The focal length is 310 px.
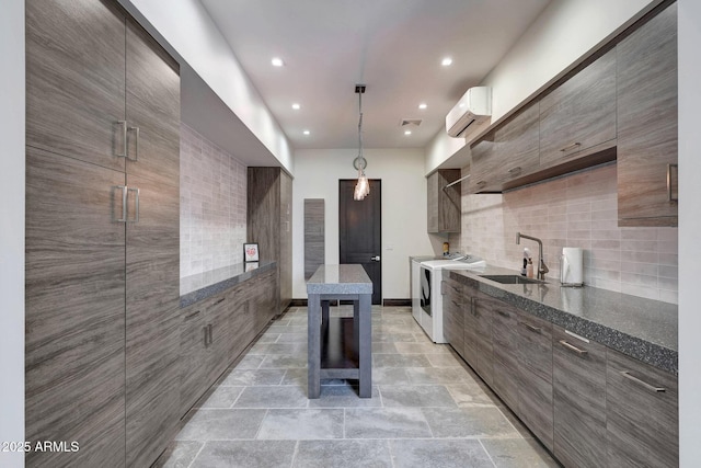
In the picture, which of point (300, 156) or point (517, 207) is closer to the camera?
point (517, 207)

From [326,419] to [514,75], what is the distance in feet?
9.90

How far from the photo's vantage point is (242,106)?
2.83 m

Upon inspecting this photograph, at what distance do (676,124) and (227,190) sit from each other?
13.2 feet

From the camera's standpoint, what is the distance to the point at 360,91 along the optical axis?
327 cm

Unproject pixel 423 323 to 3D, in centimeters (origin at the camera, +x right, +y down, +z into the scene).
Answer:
(100, 123, 421)

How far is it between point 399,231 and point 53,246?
5.03 metres

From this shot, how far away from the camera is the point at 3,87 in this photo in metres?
0.88

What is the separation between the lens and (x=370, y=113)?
393 cm

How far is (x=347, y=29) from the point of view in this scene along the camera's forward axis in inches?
90.4

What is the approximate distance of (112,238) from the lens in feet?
4.34

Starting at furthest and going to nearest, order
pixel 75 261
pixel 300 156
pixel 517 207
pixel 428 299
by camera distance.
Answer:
pixel 300 156, pixel 428 299, pixel 517 207, pixel 75 261

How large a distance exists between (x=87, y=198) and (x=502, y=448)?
251 centimetres

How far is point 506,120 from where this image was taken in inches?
107

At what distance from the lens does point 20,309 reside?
92 cm

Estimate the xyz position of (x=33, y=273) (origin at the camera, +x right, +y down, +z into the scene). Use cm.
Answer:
(-101, 13, 98)

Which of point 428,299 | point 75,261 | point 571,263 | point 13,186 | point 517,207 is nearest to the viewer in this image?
point 13,186

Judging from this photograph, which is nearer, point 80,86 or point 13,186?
point 13,186

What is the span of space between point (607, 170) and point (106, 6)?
2.91 metres

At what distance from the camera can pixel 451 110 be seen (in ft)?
11.4

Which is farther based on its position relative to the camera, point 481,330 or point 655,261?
point 481,330

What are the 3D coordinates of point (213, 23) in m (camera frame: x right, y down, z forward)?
(-0.98, -1.50, 2.19)

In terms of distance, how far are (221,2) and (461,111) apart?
2.21m
